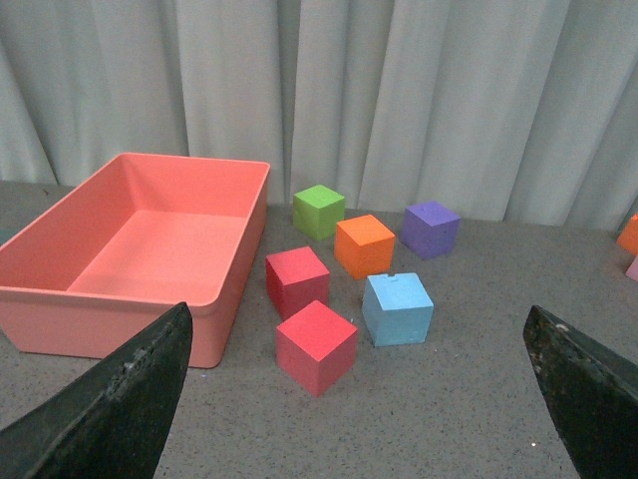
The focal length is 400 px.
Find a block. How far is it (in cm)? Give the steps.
Pixel: (315, 339)
Endpoints: (289, 318), (344, 373)
Size in pixels = √((344 − 289)² + (373 − 318)²) = 78 px
True size ≈ 8.0 cm
Distance = focal length × true size / size in pixels = 400 × 8.0 / 78 = 41.0 cm
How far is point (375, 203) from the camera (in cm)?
72.1
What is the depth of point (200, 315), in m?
0.366
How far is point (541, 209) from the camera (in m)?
0.713
